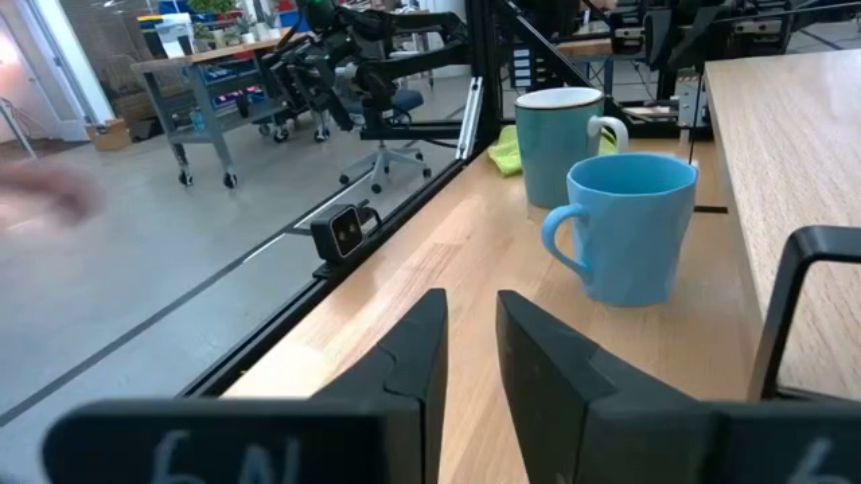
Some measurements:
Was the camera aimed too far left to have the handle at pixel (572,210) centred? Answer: Yes
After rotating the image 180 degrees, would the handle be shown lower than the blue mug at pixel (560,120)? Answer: No
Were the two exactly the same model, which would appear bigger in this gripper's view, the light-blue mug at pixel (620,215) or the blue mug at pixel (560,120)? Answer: The light-blue mug
